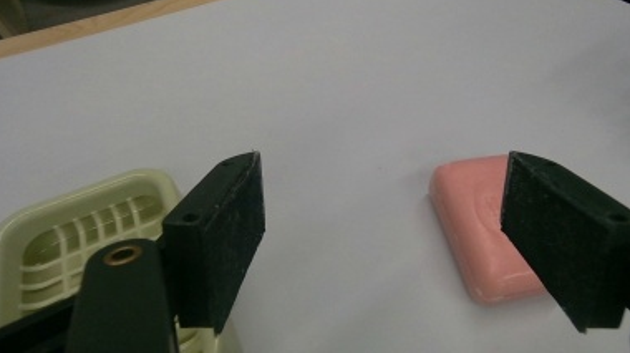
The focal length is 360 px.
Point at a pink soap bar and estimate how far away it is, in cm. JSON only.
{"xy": [468, 181], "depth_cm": 20.3}
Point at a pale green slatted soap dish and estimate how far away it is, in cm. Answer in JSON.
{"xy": [55, 232], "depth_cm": 18.3}
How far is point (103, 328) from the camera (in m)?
0.049
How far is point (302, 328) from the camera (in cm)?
17.7
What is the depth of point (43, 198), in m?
0.219
